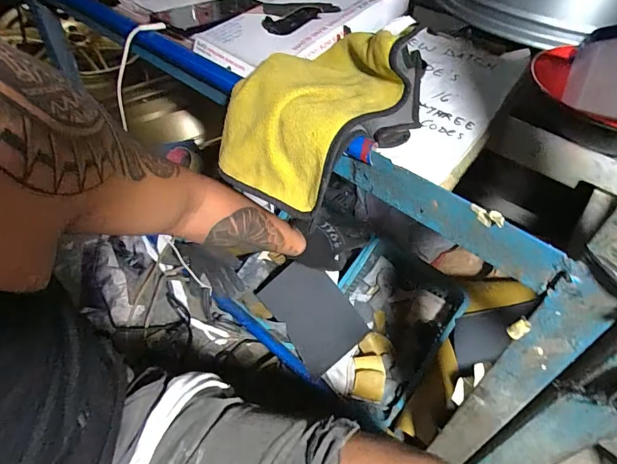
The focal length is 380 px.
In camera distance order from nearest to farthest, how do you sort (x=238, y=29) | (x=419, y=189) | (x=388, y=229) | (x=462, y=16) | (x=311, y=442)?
(x=419, y=189) < (x=311, y=442) < (x=238, y=29) < (x=462, y=16) < (x=388, y=229)

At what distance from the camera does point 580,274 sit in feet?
0.870

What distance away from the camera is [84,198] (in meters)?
0.231

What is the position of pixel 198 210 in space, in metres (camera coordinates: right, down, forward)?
(-0.124, -0.027, 0.455)

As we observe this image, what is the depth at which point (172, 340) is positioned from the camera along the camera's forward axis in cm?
94.1

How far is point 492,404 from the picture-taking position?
419 mm

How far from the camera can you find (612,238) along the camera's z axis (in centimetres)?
23.6

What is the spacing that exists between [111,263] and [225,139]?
82.5cm

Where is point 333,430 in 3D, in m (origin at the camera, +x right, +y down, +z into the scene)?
(0.028, 0.196, 0.396)

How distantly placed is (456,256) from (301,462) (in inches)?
35.93

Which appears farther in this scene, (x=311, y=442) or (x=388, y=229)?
(x=388, y=229)

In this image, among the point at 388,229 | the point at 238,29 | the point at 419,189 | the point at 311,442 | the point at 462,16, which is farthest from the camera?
the point at 388,229

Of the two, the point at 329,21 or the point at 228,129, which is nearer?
the point at 228,129

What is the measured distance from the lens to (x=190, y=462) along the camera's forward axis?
0.399 meters

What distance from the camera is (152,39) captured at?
1.583 feet

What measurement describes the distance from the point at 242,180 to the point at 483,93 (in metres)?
0.305

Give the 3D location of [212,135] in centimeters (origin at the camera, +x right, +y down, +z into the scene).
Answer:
(-27.2, -28.5, 113.2)

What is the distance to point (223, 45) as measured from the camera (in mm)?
455

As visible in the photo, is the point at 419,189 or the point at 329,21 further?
the point at 329,21

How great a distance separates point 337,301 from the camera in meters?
0.790

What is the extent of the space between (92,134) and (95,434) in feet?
0.995

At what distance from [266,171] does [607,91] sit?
0.329 meters

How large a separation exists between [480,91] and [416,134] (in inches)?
4.68
